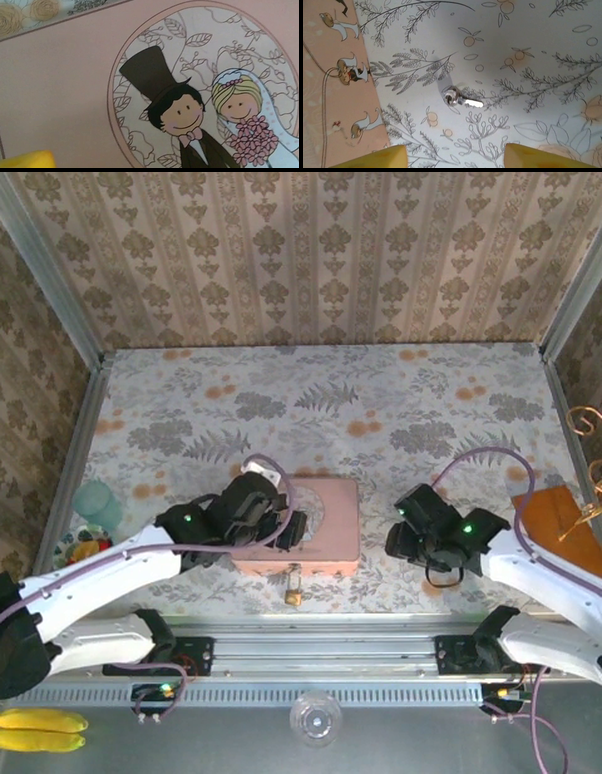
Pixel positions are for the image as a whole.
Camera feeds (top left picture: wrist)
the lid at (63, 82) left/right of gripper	Left
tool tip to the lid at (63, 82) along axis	2 inches
